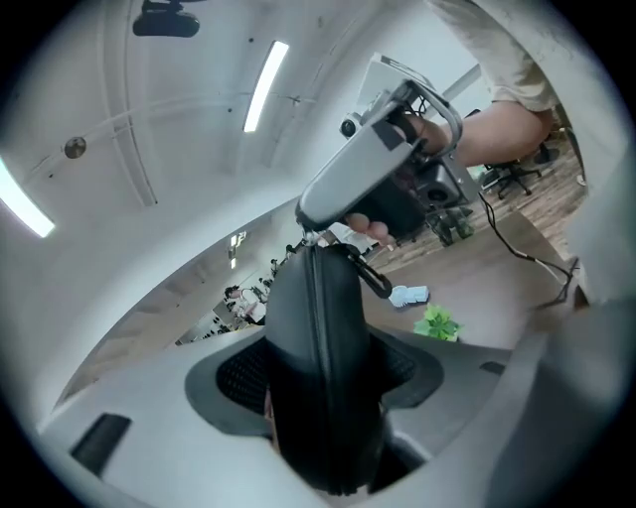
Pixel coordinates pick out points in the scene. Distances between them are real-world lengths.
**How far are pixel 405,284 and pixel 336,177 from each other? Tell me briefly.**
I get 1.9 feet.

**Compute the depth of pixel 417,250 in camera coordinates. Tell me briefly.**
It's roughly 6.7 feet from the lens.

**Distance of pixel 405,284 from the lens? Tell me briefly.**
The camera is 1.8 feet from pixel 405,284.

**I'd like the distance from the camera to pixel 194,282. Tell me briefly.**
Pixel 194,282 sits about 14.2 feet away.

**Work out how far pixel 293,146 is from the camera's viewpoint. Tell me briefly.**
Maybe 9.4 feet.

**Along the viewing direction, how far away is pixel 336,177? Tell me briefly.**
0.3 feet, roughly.

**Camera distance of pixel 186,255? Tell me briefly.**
It's roughly 5.8 feet from the lens.

